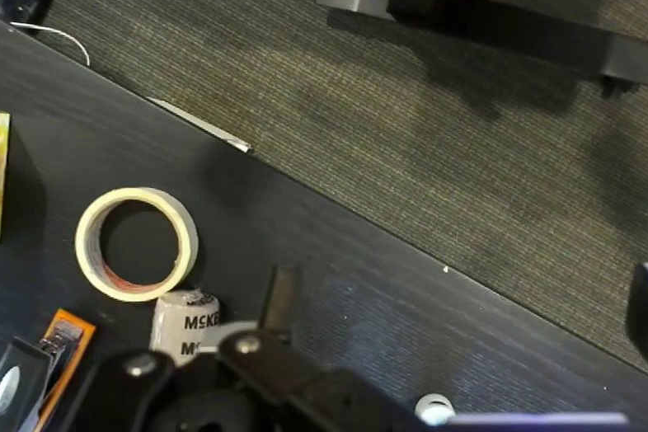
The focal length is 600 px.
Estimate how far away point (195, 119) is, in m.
1.219
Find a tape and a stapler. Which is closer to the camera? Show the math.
Tape: at (131, 292), depth ≈ 50.0 cm
Stapler: at (35, 368), depth ≈ 44.5 cm
Compare the depths: 44.5 < 50.0
Closer: stapler
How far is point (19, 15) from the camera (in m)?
1.205
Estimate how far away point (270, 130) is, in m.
1.234
